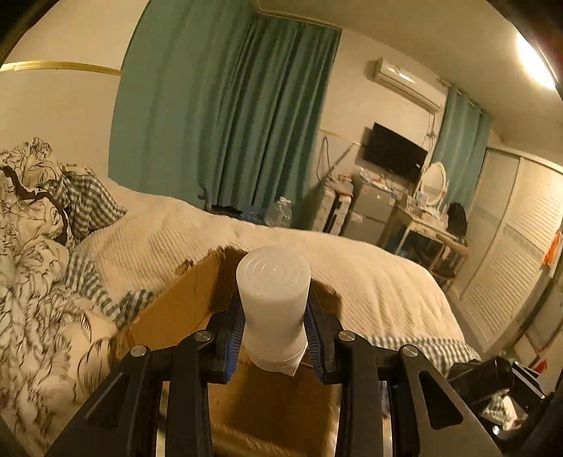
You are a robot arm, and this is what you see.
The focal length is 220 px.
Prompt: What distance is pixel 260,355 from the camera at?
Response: 4.7 inches

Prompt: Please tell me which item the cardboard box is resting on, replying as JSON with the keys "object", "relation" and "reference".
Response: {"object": "cardboard box", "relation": "on", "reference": "bed"}

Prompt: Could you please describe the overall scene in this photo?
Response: A black gripper holds a white cylindrical container in a bedroom, with an open cardboard box just beyond it on a bed. The bed has a cream cover and some patterned fabric. Green curtains, a wall-mounted screen, an air conditioner and a louvred wardrobe door are in the background.

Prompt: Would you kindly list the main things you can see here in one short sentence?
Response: I can see a black gripper, a white container, a cardboard box, a bed, patterned bedding, green curtains, a screen, an air conditioner, a mirror and a wardrobe.

